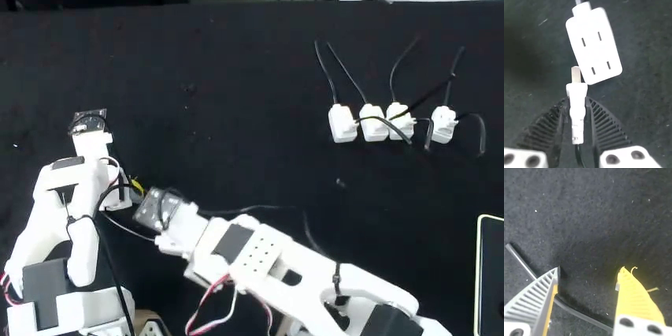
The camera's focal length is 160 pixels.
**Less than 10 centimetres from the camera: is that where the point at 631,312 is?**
yes

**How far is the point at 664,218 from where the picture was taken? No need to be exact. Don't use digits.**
eleven centimetres

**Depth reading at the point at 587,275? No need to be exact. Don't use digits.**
twelve centimetres

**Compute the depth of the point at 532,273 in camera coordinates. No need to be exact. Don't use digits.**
eleven centimetres

